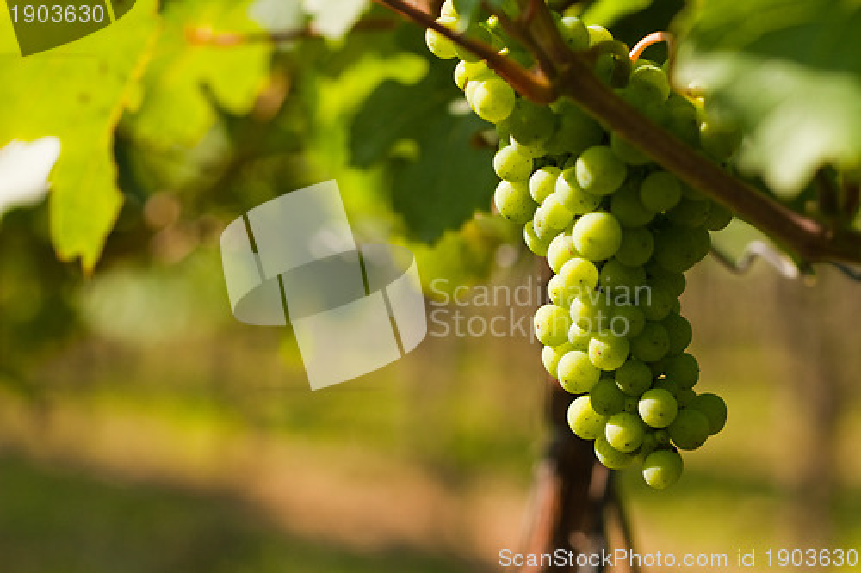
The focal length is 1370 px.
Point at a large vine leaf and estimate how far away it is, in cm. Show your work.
Pixel: (426, 154)
Opposite edges: (390, 81), (462, 222)
Size in pixels = sqrt((462 - 390)^2 + (222 - 81)^2) = 158 px
True size ≈ 6.0 cm
Distance from the camera = focal length * true size / size in pixels = 1370 * 6.0 / 158 = 52.0 cm
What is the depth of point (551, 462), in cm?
52.7
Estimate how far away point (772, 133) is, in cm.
32.3
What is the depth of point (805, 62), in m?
0.327
